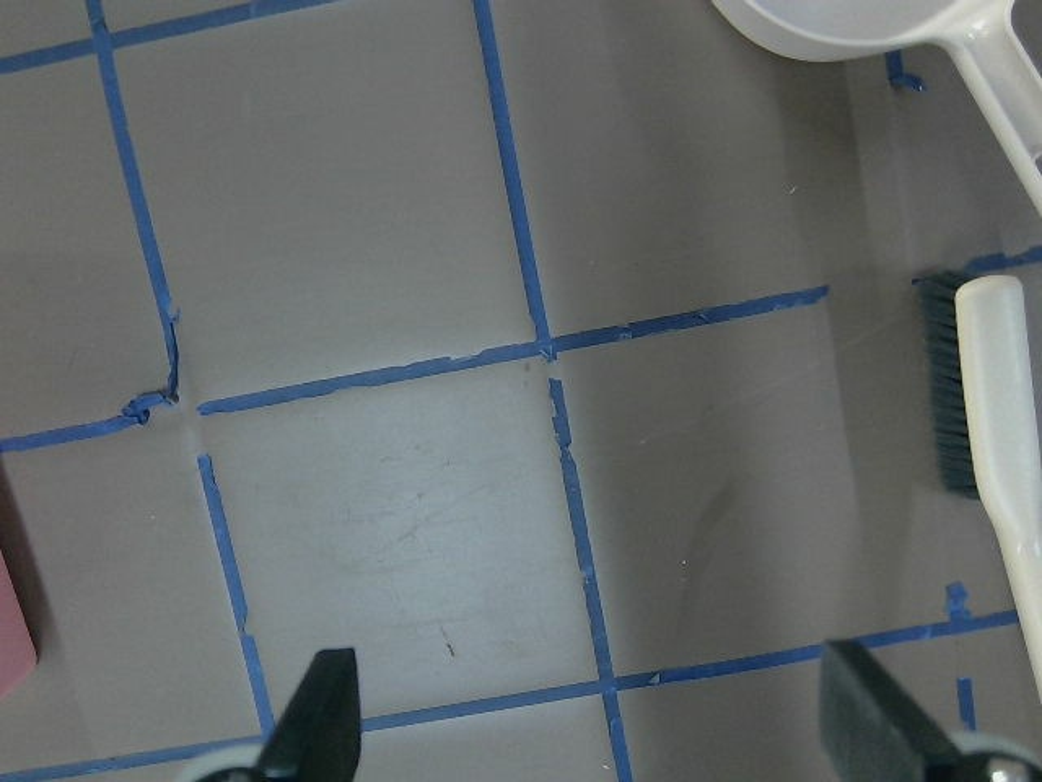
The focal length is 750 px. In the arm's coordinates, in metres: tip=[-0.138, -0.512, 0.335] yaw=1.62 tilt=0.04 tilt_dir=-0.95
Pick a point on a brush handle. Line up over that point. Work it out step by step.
Brush handle: at (989, 302)
Going straight down, the gripper lands at: (560, 414)
Offset right in the picture ≈ 0.248 m
Offset up in the picture ≈ 0.073 m
Picture right, in the arm's axes = (cos(yaw), sin(yaw)) = (cos(1.62), sin(1.62)) = (-0.049, 0.999)
Picture up, in the arm's axes = (-sin(yaw), cos(yaw)) = (-0.999, -0.049)
Move = offset right × picture right + offset up × picture up = 0.248 × (-0.049, 0.999) + 0.073 × (-0.999, -0.049) = (-0.085, 0.244) m
New position = tip + move = (-0.138, -0.512) + (-0.085, 0.244) = (-0.223, -0.268) m
Distance to move = √((-0.085)² + 0.244²) = 0.258 m
Lined up before the move (within 0.02 m)? 0.258 ≥ 0.02, so no
